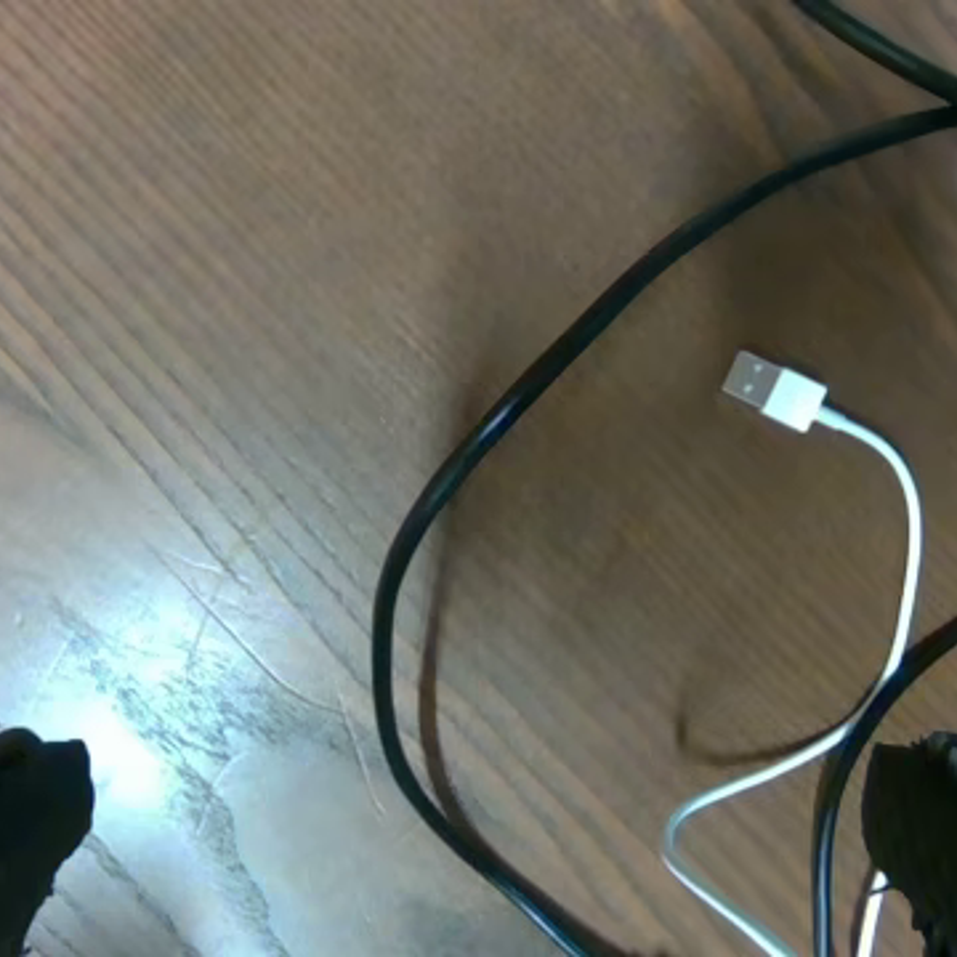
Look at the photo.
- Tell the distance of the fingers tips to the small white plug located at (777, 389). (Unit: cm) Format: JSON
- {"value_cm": 16.9}
